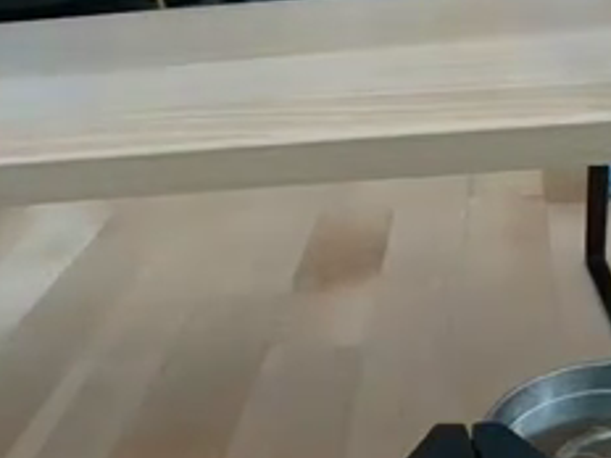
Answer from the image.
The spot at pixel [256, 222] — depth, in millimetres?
560 mm.
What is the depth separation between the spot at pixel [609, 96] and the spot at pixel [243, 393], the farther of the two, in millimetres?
151 mm.
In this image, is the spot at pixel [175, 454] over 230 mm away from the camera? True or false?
True.
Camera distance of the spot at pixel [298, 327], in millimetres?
432 mm.
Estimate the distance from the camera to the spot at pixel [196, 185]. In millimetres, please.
231 mm.
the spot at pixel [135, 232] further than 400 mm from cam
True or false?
True.
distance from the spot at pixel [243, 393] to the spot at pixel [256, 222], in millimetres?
193 mm.
